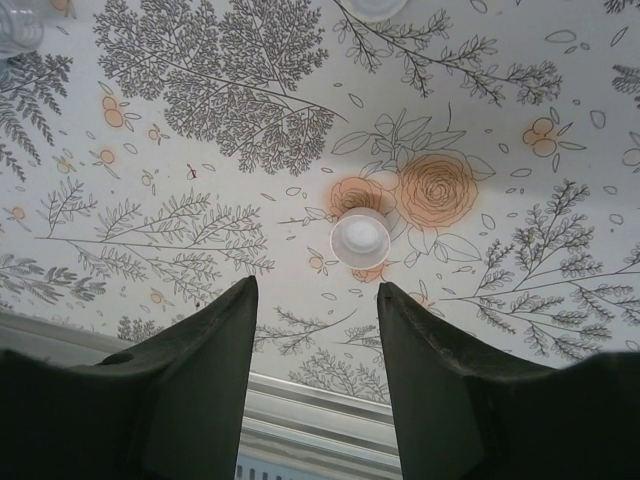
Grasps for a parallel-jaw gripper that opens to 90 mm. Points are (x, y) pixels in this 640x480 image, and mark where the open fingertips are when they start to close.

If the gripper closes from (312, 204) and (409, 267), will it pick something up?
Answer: Yes

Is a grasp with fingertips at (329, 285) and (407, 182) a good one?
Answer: Yes

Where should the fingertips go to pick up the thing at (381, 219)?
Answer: [[313, 222], [410, 250]]

